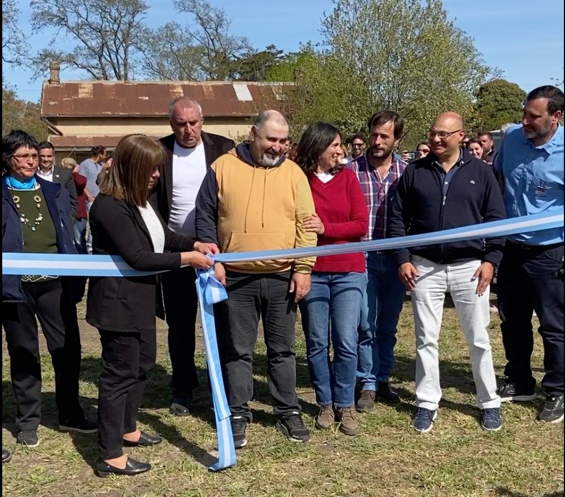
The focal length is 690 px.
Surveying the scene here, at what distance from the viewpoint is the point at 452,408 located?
5031 mm

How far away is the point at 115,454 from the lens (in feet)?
13.3

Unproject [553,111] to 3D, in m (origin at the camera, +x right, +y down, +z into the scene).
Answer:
(1.77, -0.89, 4.51)

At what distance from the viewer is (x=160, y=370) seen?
20.3 feet

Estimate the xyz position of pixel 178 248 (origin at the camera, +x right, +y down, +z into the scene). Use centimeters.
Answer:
(-66, 0, 438)

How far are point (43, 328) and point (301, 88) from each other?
27830 mm

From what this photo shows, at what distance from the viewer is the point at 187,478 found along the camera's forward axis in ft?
13.1

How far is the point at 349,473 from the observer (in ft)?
13.1

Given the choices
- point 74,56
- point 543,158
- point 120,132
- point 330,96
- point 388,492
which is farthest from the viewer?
point 74,56

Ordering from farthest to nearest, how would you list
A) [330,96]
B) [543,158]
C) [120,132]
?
[120,132], [330,96], [543,158]

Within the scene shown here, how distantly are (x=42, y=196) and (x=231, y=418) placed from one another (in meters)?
1.89

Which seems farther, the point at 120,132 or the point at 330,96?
the point at 120,132

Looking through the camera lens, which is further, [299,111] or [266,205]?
[299,111]

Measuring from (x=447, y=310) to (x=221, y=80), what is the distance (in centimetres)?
4183

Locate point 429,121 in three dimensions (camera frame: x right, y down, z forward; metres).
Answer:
(6.22, -5.37, 29.25)

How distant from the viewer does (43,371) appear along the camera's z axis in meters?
6.12

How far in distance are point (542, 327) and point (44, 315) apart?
3415mm

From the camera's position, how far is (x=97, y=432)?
15.5 feet

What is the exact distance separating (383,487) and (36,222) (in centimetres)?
266

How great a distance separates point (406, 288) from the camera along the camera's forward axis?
15.9ft

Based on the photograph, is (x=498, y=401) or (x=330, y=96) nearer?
(x=498, y=401)

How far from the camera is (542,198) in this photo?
4582 mm

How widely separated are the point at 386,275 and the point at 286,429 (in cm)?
133
